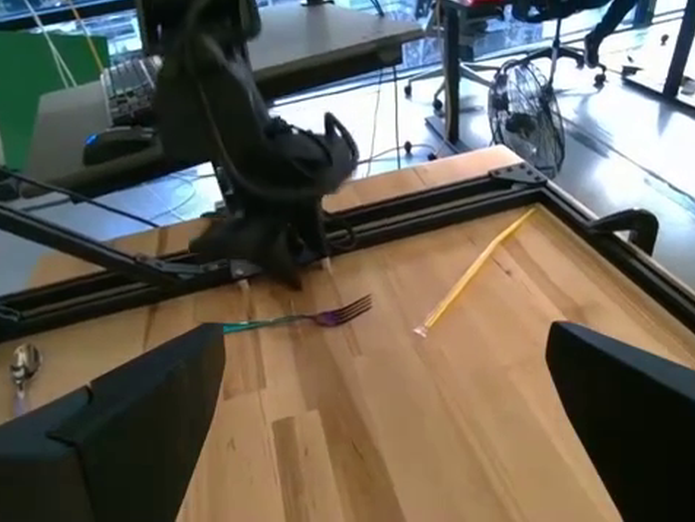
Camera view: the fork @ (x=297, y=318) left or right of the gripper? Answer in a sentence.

With the gripper as reference, the fork @ (x=297, y=318) sits to the left.

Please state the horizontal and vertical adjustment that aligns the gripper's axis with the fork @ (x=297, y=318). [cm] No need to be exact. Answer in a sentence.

To line the gripper up with the fork @ (x=297, y=318) in its own frame, it should move 7 cm left and 19 cm down.

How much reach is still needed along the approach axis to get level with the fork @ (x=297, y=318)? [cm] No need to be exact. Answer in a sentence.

Along the gripper's pointing direction, the fork @ (x=297, y=318) lies ahead of the fingertips by 38 cm.

